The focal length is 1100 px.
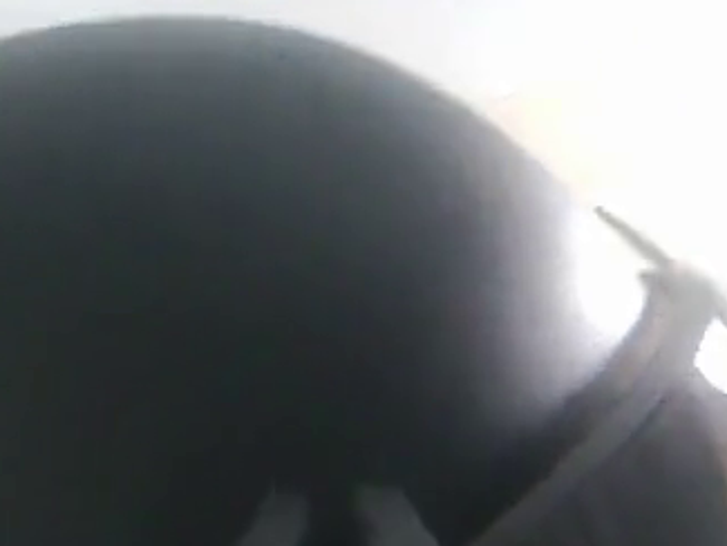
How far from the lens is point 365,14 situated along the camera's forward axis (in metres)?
0.810

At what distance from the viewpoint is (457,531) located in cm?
13.3

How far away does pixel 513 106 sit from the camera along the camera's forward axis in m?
1.090

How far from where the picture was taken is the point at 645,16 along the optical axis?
3.696 ft

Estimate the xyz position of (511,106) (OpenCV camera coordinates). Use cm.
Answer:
(14.4, -16.3, 108.9)

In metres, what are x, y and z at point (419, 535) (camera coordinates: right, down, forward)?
(0.005, 0.025, 0.103)

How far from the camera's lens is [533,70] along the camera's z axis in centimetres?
105.2

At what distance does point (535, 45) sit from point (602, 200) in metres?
0.154

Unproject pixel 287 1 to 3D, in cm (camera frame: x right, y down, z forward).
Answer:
(-5.1, -18.2, 74.7)

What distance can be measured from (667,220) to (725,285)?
0.351 ft

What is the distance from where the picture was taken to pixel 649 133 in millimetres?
1113

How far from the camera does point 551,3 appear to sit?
97.7cm

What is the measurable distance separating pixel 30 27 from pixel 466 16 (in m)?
0.380

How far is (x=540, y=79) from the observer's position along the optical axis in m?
1.079

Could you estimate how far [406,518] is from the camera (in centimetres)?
10.7
